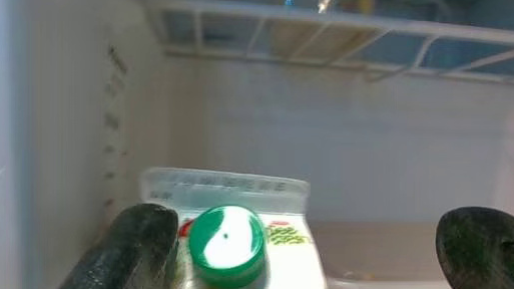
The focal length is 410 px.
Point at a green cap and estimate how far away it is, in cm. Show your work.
Location: (225, 235)
Edges: (226, 206), (226, 288)
Size in the image = 288 − 206 = 82 px
Physical size ≈ 2.6 cm
Depth = focal length × physical size / size in the image = 410 × 2.6 / 82 = 13.0 cm
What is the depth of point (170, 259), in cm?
9.0
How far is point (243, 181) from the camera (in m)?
0.143
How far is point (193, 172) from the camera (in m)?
0.138
